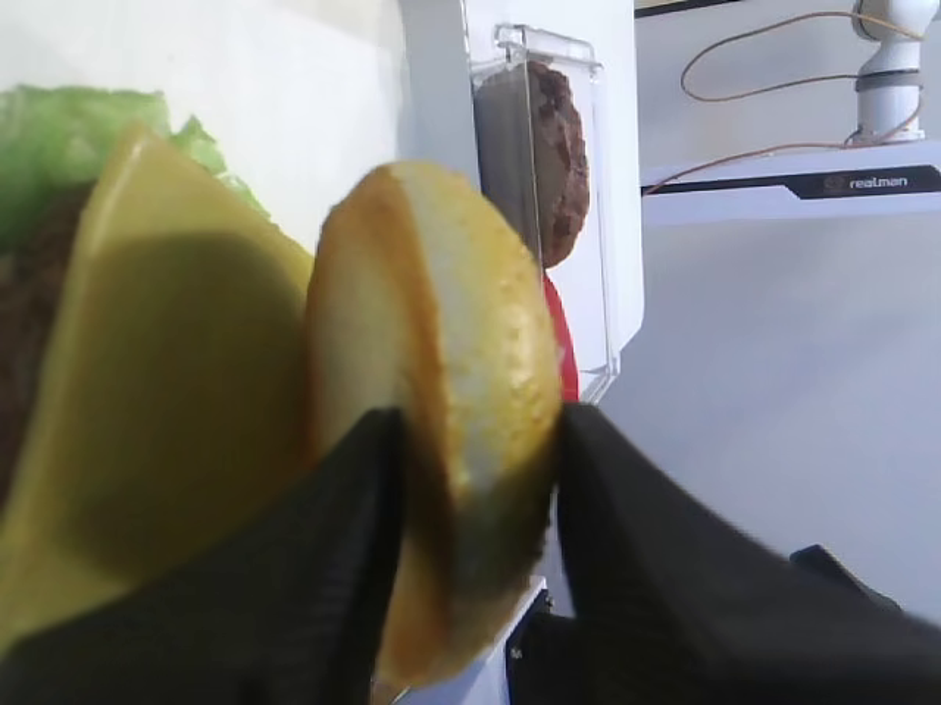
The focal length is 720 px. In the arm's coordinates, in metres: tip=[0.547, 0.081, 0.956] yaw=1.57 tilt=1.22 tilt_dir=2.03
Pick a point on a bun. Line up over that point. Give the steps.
Bun: pixel (430, 323)
Where the gripper would land: (210, 468)
Gap right in the picture ≈ -0.017 m, ignoring height (the point only appears right of the landing spot because of the viewpoint)
Gap up in the picture ≈ 0.027 m
Picture right, in the arm's axes = (cos(yaw), sin(yaw)) = (cos(1.57), sin(1.57)) = (0.001, 1.000)
Picture up, in the arm's axes = (-sin(yaw), cos(yaw)) = (-1.000, 0.001)
Move = gap right * picture right + gap up * picture up = -0.017 * (0.001, 1.000) + 0.027 * (-1.000, 0.001) = (-0.027, -0.017) m
Goal = tip + move = (0.547, 0.081) + (-0.027, -0.017) = (0.520, 0.064) m
Distance to move = sqrt((-0.027)^2 + (-0.017)^2) = 0.032 m
Lined up before the move (within 0.02 m)? 0.032 >= 0.02, so no
